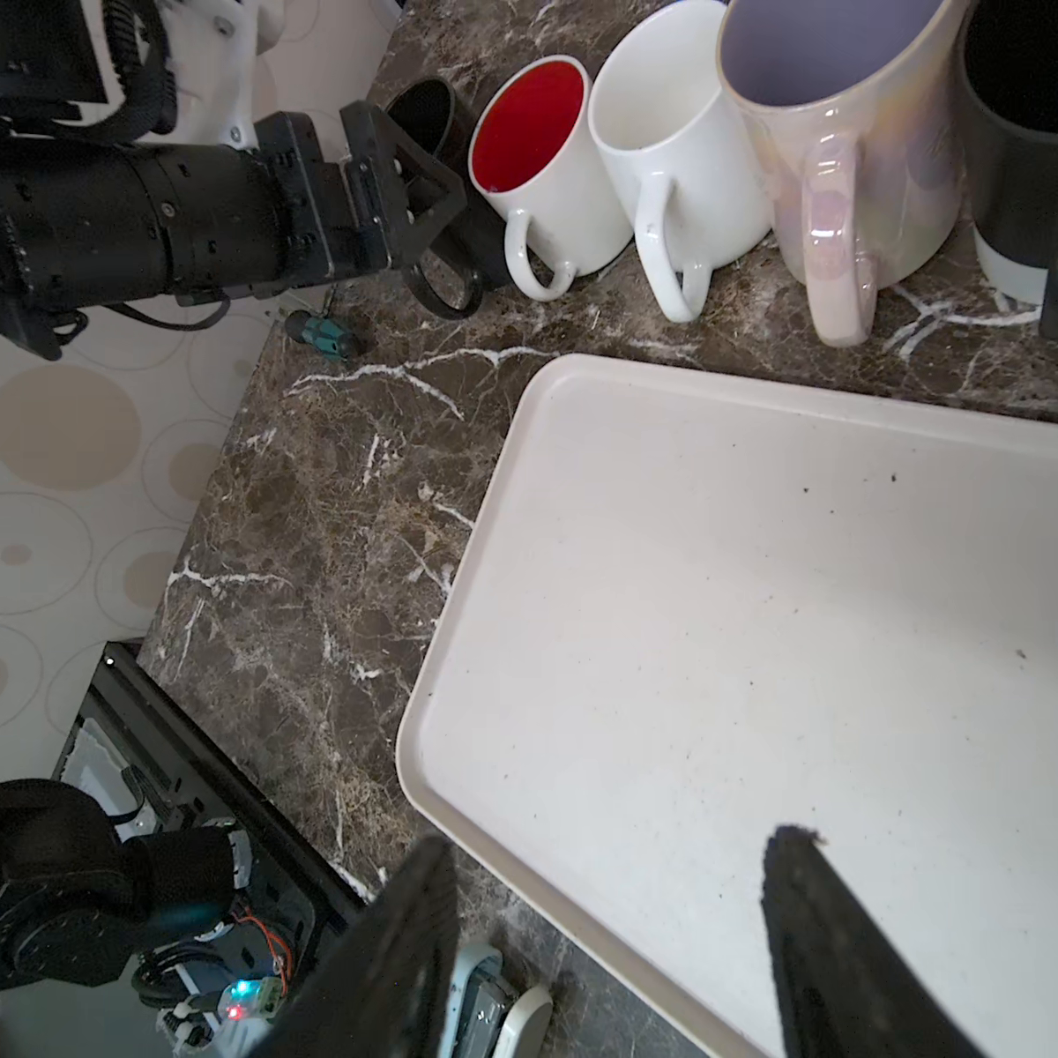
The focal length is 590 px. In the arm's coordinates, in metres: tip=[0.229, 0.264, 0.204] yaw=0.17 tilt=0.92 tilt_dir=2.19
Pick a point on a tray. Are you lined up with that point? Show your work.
Tray: at (1056, 659)
Going straight down, the gripper lands at: (827, 784)
Gap right in the picture ≈ 0.090 m
Gap up in the picture ≈ 0.043 m
Picture right, in the arm's axes = (cos(yaw), sin(yaw)) = (cos(0.17), sin(0.17)) = (0.986, 0.169)
Picture up, in the arm's axes = (-sin(yaw), cos(yaw)) = (-0.169, 0.986)
Move = gap right · picture right + gap up · picture up = 0.090 · (0.986, 0.169) + 0.043 · (-0.169, 0.986) = (0.081, 0.058) m
New position = tip + move = (0.229, 0.264) + (0.081, 0.058) = (0.310, 0.322) m
Length of the move = √(0.081² + 0.058²) = 0.100 m
Lined up (within 0.02 m)? 0.100 ≥ 0.02, so no
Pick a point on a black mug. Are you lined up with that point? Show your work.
Black mug: at (428, 108)
Going straight down, the gripper lands at: (827, 784)
Gap right in the picture ≈ -0.183 m
Gap up in the picture ≈ 0.377 m
Picture right, in the arm's axes = (cos(yaw), sin(yaw)) = (cos(0.17), sin(0.17)) = (0.986, 0.169)
Picture up, in the arm's axes = (-sin(yaw), cos(yaw)) = (-0.169, 0.986)
Move = gap right · picture right + gap up · picture up = -0.183 · (0.986, 0.169) + 0.377 · (-0.169, 0.986) = (-0.244, 0.341) m
New position = tip + move = (0.229, 0.264) + (-0.244, 0.341) = (-0.015, 0.605) m
Length of the move = √((-0.244)² + 0.341²) = 0.419 m
Lined up (within 0.02 m)? 0.419 ≥ 0.02, so no
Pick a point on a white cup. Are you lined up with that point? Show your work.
White cup: at (551, 218)
Going straight down, the gripper lands at: (827, 784)
Gap right in the picture ≈ -0.109 m
Gap up in the picture ≈ 0.289 m
Picture right, in the arm's axes = (cos(yaw), sin(yaw)) = (cos(0.17), sin(0.17)) = (0.986, 0.169)
Picture up, in the arm's axes = (-sin(yaw), cos(yaw)) = (-0.169, 0.986)
Move = gap right · picture right + gap up · picture up = -0.109 · (0.986, 0.169) + 0.289 · (-0.169, 0.986) = (-0.156, 0.267) m
New position = tip + move = (0.229, 0.264) + (-0.156, 0.267) = (0.073, 0.531) m
Length of the move = √((-0.156)² + 0.267²) = 0.309 m
Lined up (within 0.02 m)? 0.309 ≥ 0.02, so no
